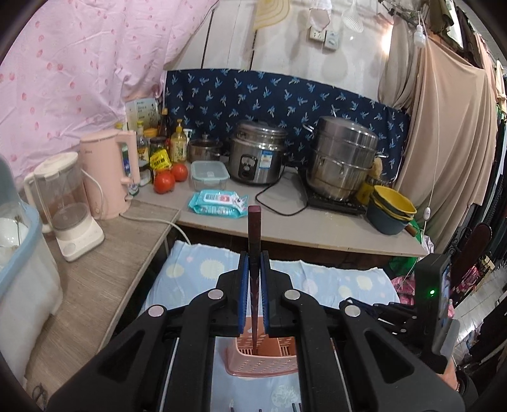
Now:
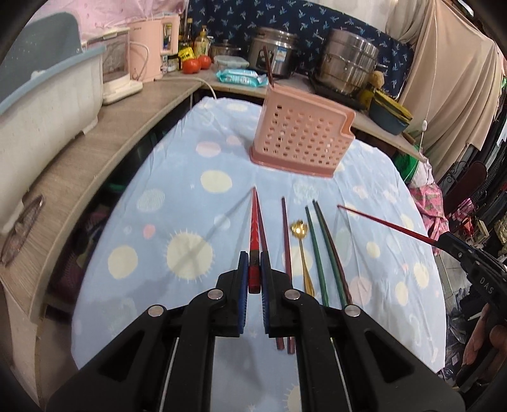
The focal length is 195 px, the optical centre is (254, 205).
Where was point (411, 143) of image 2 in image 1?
[413, 235]
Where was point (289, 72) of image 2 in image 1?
[276, 175]
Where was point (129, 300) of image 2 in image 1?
out of view
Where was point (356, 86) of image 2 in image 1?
[352, 190]
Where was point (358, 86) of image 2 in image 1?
[355, 189]
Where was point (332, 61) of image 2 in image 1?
[325, 163]
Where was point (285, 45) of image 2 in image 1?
[270, 147]
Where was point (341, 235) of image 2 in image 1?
out of view
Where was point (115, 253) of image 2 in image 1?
out of view
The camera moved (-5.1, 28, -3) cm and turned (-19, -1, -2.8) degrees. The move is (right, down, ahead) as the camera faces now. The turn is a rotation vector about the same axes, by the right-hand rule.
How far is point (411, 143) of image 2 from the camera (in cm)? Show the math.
Same point in image 1: (413, 235)
Lens distortion: too large to triangulate
Depth ≈ 76.3 cm
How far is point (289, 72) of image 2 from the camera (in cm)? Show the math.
Same point in image 1: (276, 175)
Lens distortion: too large to triangulate
Depth ≈ 82.8 cm
